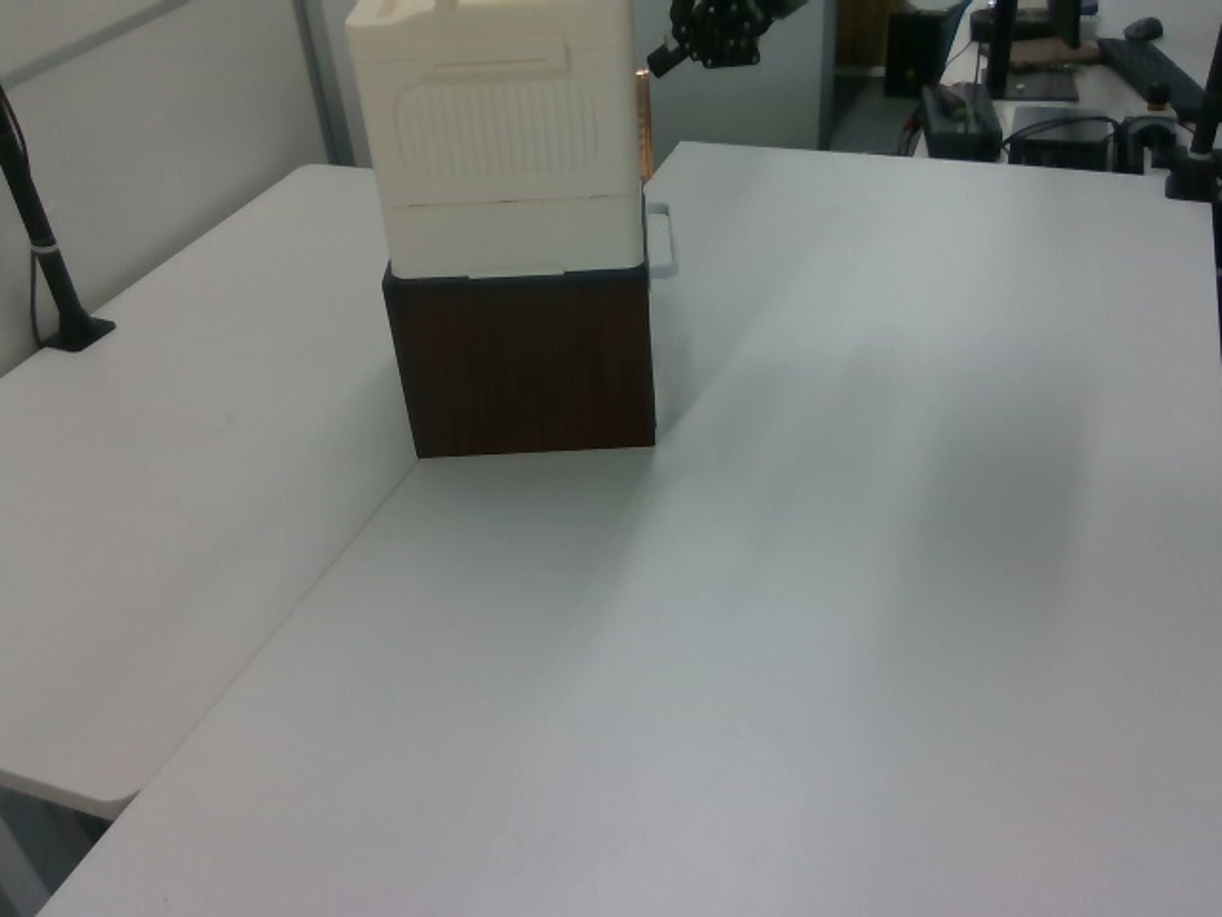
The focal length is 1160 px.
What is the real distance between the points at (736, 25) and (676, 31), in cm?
5.8
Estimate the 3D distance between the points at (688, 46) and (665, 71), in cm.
3.5
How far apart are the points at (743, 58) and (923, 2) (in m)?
0.201
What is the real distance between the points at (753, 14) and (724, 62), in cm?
5.6
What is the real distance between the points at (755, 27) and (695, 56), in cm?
6.3
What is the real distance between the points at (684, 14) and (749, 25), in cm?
6.6
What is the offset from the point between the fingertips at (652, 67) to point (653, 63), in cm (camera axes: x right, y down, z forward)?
0.1, 0.0, -1.2
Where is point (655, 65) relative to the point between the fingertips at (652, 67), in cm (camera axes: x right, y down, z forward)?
0.3, 0.2, -1.2
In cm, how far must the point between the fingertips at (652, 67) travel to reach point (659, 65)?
1.6
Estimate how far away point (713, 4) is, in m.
1.119
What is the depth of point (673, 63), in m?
1.166
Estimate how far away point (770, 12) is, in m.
1.107
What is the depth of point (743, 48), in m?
1.169
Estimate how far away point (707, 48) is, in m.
1.157
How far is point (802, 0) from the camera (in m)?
1.109
